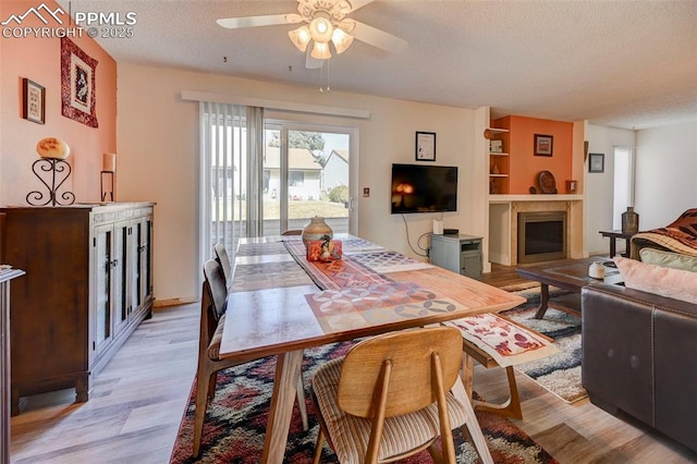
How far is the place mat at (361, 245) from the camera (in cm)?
231.1
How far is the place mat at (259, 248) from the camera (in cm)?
227.7
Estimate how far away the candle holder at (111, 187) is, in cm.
288.4
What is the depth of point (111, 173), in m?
2.639
